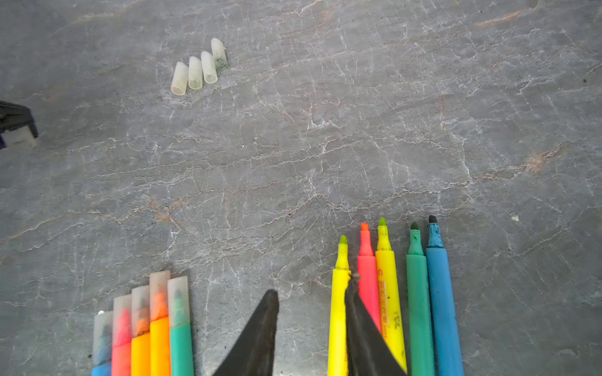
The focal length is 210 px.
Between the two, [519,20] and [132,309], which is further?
[519,20]

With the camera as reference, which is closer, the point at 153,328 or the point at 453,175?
the point at 153,328

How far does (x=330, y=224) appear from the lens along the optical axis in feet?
0.645

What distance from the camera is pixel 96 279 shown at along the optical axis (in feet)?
0.665

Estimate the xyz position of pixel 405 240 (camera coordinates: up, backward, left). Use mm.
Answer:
(-49, -185, -84)

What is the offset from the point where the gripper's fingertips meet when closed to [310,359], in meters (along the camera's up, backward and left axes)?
(-0.079, -0.070, -0.002)

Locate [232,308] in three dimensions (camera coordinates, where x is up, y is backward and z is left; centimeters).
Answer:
(-10.2, -18.1, 6.5)

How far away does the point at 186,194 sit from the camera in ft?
0.727

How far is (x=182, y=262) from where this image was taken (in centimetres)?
19.9

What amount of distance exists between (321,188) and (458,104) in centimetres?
16.6

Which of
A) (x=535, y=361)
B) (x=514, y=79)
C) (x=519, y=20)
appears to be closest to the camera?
(x=535, y=361)

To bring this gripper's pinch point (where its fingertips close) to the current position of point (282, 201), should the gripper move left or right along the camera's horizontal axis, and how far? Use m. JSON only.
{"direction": "left", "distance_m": 0.024}

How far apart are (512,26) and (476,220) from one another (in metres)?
0.231

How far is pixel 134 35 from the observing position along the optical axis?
1.026 feet

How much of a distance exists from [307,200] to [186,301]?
0.131 metres

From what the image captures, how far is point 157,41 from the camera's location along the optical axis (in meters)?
0.303

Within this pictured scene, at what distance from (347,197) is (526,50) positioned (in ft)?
0.841

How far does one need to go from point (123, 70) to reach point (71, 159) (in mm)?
127

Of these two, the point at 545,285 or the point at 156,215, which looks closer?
the point at 545,285

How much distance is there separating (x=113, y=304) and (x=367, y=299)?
0.213 m

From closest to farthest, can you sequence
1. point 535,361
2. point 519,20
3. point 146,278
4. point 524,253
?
point 535,361, point 524,253, point 146,278, point 519,20

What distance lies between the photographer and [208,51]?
0.285 m

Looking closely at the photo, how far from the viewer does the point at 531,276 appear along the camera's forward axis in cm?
16.7

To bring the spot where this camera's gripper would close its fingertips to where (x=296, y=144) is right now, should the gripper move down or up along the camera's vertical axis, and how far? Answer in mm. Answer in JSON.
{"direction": "up", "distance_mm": 86}

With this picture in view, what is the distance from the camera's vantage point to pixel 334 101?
239 millimetres

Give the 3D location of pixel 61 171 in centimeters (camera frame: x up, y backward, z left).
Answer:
(0.9, -24.7, 28.7)

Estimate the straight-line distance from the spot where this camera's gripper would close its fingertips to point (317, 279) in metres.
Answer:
0.093
